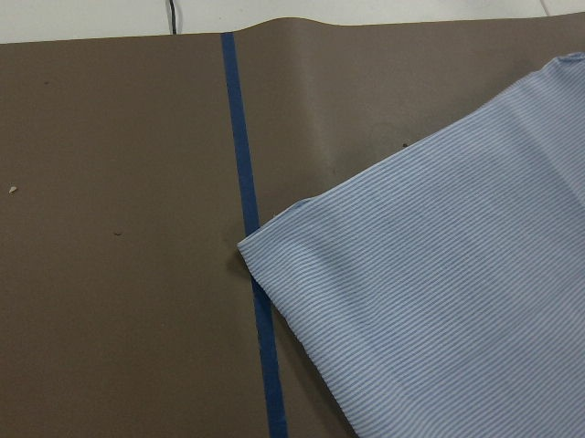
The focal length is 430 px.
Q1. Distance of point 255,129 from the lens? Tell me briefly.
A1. Roughly 0.308 m from the viewpoint.

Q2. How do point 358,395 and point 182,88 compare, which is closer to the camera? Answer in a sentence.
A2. Point 358,395 is nearer the lens.

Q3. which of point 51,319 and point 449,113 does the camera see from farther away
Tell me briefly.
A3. Point 449,113, I'd say.

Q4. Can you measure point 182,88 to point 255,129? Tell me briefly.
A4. Straight line: 0.063 m.

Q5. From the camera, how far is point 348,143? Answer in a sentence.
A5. The camera is 0.311 m from point 348,143.

